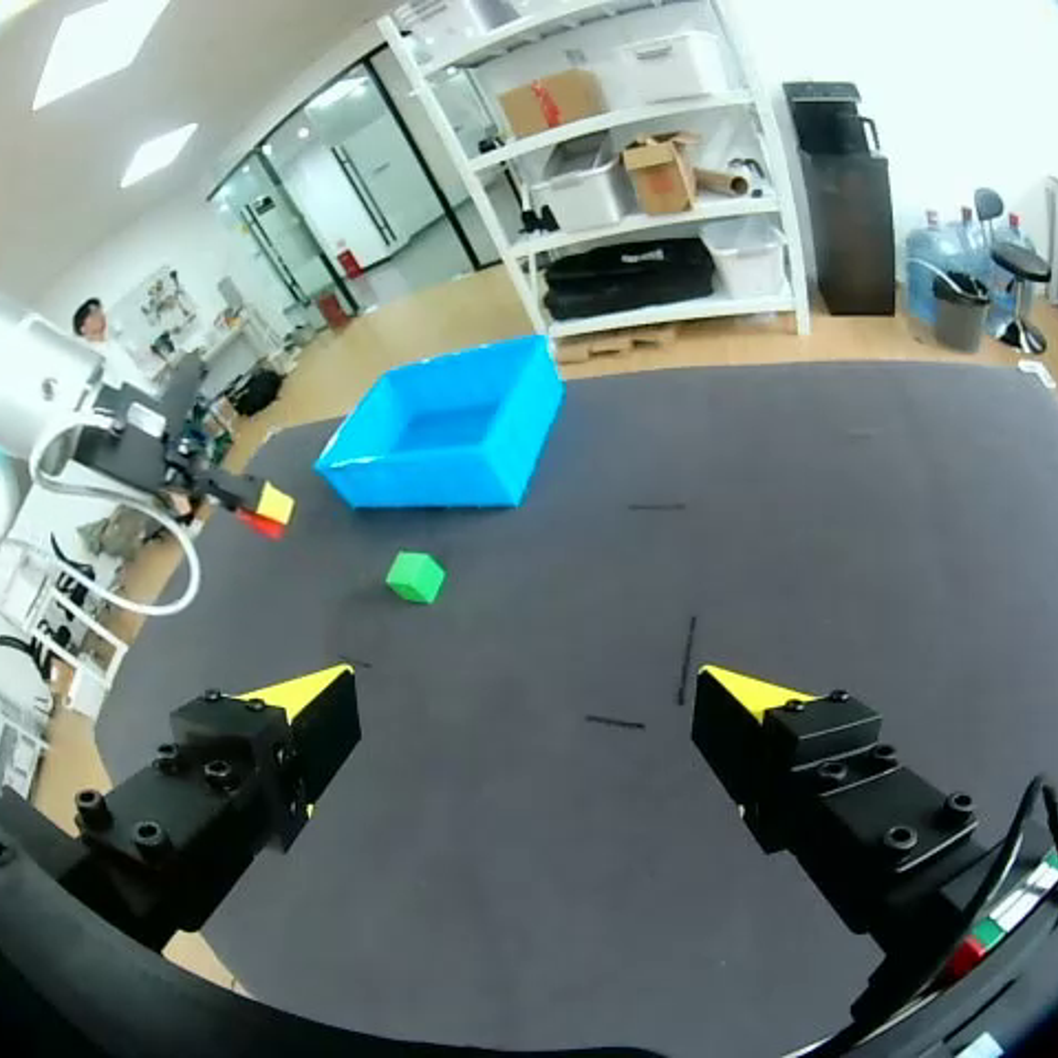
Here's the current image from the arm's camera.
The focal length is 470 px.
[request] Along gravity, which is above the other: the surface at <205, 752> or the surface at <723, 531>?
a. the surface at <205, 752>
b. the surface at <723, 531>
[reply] a
